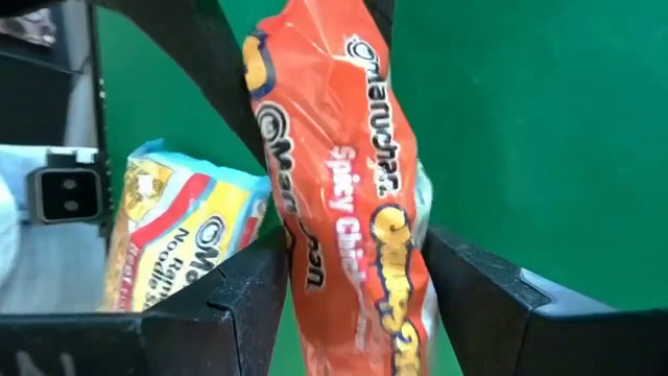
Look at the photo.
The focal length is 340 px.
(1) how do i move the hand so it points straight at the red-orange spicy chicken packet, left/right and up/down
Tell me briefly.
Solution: Slide 0.3 inches to the left and 1.2 inches up.
